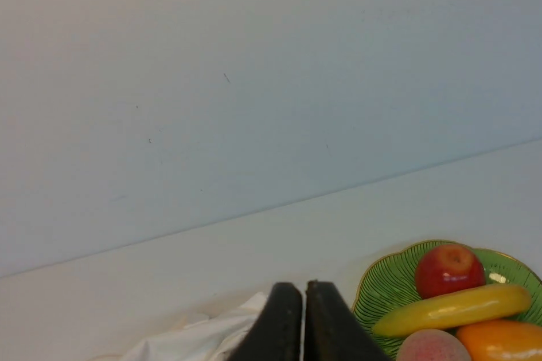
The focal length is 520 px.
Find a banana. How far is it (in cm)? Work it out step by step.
Pixel: (494, 301)
Endpoints: (373, 326), (529, 294)
Apparent size = sqrt((529 - 373)^2 + (326 - 294)^2) = 159 px
Actual size: about 16.9 cm
Distance = focal length * actual size / apparent size = 520 * 16.9 / 159 = 55.3 cm
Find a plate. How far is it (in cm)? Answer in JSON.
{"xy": [386, 289], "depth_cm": 61.9}
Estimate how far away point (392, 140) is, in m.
0.742
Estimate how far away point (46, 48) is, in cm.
49.5
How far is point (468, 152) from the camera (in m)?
0.821
